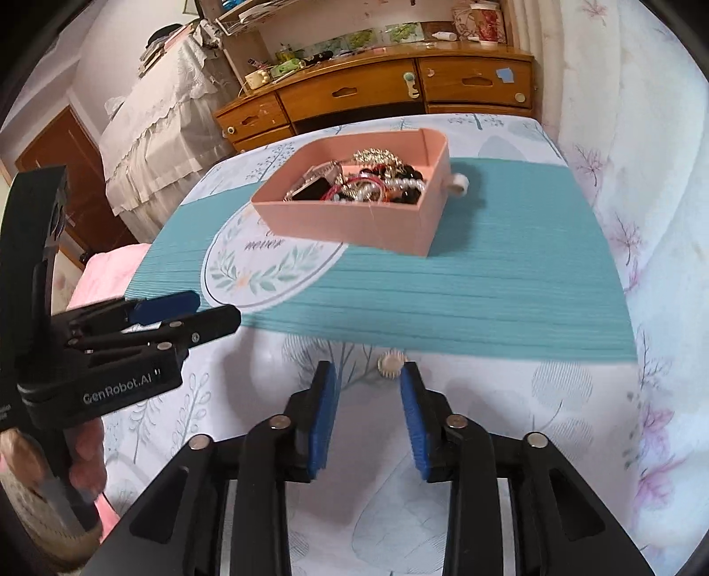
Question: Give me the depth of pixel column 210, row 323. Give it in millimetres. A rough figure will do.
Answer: 137mm

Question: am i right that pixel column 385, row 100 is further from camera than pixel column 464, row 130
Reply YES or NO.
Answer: YES

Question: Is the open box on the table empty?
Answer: No, it isn't.

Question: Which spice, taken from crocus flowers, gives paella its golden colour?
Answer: Saffron

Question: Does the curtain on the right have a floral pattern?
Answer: Yes, it does.

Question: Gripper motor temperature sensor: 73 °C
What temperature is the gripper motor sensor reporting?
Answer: The gripper motor sensor reports 73 °C.

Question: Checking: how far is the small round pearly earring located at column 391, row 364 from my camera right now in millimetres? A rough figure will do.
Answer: 166mm

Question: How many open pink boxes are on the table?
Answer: There is one open pink box on the table.

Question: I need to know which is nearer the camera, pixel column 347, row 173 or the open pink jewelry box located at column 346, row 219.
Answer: the open pink jewelry box located at column 346, row 219

